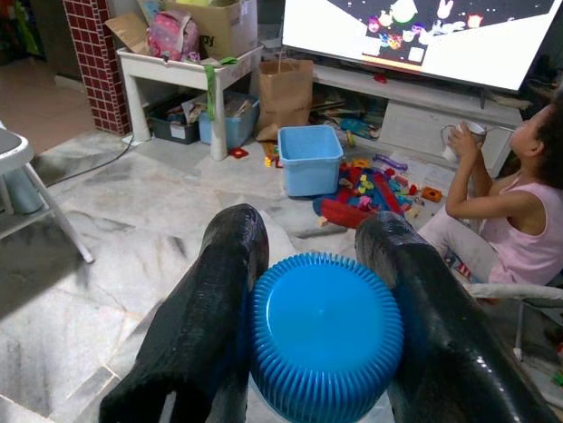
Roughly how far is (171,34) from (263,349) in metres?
1.628

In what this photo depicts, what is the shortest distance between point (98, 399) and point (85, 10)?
143.0cm

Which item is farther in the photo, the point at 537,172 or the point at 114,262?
the point at 114,262

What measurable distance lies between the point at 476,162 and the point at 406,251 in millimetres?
1037

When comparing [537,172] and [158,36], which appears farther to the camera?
[158,36]

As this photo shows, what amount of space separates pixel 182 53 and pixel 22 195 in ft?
2.592

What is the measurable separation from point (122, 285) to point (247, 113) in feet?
3.244

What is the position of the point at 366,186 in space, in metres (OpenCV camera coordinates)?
(0.352, -0.103, 1.515)

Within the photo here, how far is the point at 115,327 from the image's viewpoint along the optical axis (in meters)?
0.976

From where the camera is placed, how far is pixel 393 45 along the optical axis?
5.632ft

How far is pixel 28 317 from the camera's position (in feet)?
3.212

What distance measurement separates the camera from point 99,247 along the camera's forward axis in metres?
1.196

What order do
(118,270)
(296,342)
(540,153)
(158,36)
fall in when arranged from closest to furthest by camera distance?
(296,342)
(540,153)
(118,270)
(158,36)

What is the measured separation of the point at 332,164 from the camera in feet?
4.467

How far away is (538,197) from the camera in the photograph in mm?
823

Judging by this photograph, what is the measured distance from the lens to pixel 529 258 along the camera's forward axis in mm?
871

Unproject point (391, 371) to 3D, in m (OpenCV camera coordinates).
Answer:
(0.019, 0.027, 0.063)

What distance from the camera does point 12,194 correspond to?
123.3cm

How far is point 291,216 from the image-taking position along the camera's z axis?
4.582 feet

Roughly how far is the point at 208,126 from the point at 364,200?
0.808m

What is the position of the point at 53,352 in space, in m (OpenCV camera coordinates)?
(-0.572, 0.353, 0.912)

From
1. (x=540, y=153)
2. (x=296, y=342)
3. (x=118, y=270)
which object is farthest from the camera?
(x=118, y=270)

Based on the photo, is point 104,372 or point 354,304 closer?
point 354,304
